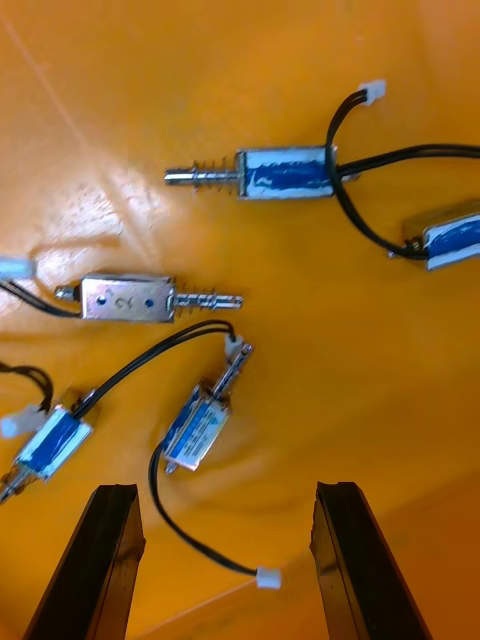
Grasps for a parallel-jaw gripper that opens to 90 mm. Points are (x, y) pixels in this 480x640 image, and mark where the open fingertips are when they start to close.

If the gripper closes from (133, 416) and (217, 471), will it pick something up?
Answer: Yes

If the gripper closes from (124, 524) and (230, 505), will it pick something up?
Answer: Yes

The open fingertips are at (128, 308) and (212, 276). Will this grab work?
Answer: No

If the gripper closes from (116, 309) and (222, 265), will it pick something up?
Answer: No

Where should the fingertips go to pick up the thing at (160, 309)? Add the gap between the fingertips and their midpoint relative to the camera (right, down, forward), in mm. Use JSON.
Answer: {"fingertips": [[164, 342], [165, 241]], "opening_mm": 37, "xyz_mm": [-23, -6, 138]}

